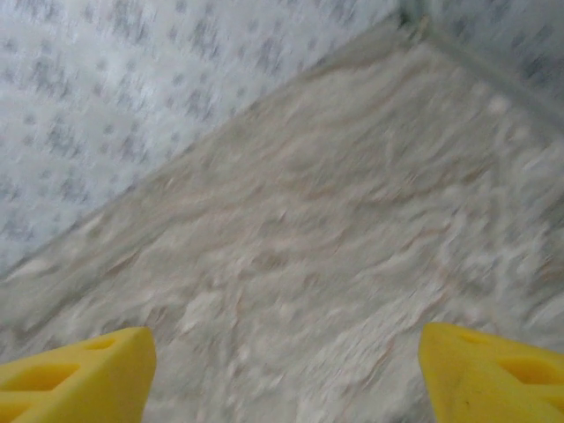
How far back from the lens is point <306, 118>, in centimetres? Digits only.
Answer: 41.9
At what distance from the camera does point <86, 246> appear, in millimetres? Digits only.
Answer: 488
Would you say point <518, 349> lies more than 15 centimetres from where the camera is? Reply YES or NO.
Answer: NO
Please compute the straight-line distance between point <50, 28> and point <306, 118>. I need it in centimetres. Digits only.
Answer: 29.5
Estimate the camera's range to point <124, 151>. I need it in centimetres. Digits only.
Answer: 49.0
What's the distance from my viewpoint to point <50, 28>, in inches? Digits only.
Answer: 14.4
